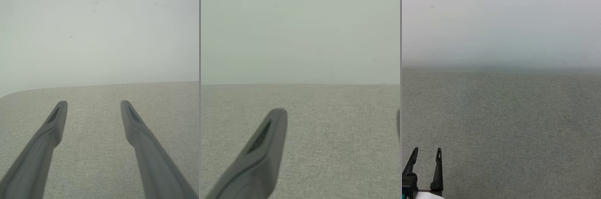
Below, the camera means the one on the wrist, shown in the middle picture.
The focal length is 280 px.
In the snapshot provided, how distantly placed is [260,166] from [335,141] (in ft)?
0.827

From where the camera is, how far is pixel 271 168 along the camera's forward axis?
0.282ft

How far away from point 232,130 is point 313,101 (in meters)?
0.128

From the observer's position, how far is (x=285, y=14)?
2.183 feet

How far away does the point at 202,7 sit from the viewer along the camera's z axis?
721 millimetres

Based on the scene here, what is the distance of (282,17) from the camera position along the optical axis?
2.204 ft

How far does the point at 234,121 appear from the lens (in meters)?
0.409

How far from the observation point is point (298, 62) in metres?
0.713

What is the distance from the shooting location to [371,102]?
0.409 metres

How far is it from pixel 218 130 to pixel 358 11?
1.337ft

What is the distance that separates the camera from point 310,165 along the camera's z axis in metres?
0.296

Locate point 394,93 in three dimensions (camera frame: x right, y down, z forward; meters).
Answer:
(0.152, -0.011, 0.435)

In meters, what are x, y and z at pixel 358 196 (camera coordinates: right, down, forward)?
(0.054, 0.089, 0.250)

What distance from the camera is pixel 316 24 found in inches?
25.81

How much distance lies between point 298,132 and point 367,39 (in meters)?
0.371

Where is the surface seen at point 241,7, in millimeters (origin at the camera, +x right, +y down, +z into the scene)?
(-141, -224, 690)
